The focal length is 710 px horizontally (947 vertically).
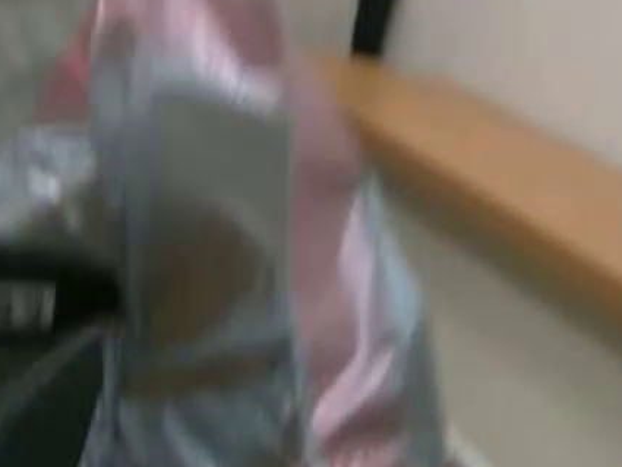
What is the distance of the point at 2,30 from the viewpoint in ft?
1.48

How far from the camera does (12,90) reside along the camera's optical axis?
18.47 inches

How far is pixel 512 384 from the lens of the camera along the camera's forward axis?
39.5 cm

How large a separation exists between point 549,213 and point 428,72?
424 millimetres

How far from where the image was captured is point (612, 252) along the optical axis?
0.37m

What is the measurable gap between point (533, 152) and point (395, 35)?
0.31 metres

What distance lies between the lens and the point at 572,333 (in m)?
0.37

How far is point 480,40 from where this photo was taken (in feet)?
2.51

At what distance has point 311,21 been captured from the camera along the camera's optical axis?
28.51 inches

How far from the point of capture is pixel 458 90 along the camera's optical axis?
764mm

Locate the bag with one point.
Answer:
[220, 211]

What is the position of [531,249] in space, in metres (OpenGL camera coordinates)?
(0.115, -0.006, -0.367)

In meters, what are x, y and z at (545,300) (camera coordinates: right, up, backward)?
(0.127, -0.027, -0.380)
